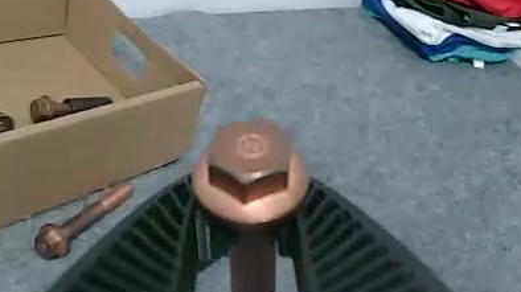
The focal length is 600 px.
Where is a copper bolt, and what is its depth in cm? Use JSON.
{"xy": [53, 238], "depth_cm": 33.1}
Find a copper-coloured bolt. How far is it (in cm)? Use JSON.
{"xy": [250, 177], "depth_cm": 11.2}
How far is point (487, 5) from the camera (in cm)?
70.5
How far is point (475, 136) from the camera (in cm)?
58.9
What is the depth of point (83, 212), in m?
0.36
